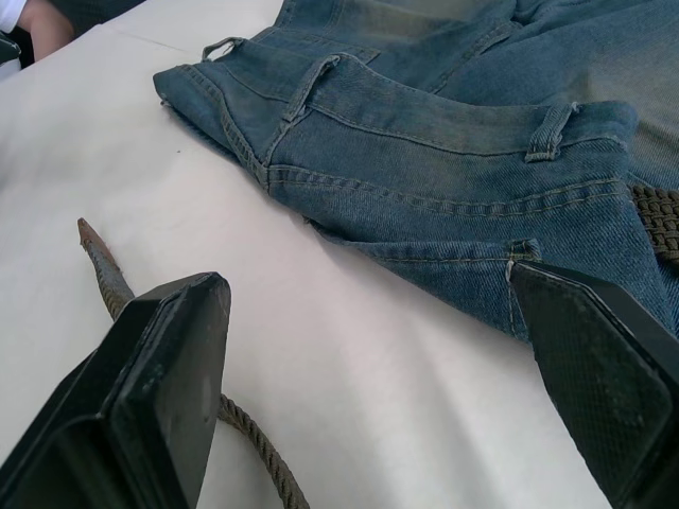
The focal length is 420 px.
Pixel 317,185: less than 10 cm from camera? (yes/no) no
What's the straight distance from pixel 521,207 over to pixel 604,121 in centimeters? around 5.4 cm
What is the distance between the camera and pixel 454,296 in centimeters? around 16.8 cm
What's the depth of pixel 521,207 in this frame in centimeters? around 17.8 cm
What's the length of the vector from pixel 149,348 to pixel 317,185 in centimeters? around 17.5 cm
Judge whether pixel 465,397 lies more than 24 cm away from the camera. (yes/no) no
